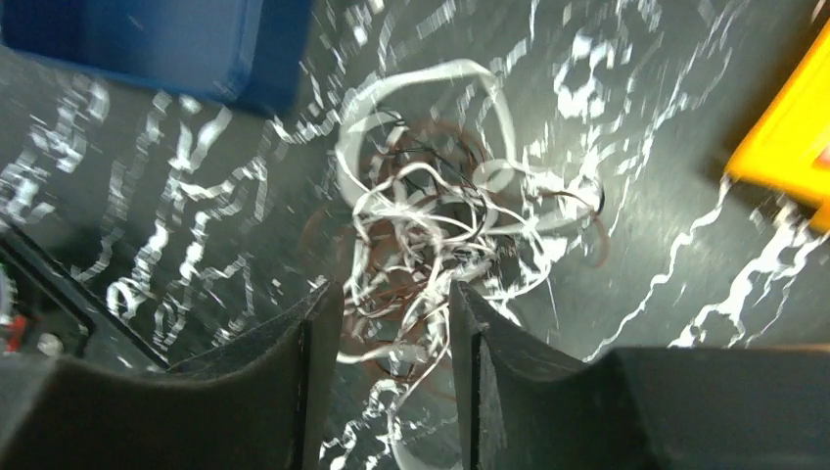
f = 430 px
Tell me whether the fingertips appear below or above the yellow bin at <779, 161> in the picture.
Below
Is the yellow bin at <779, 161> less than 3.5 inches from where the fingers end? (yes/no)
No
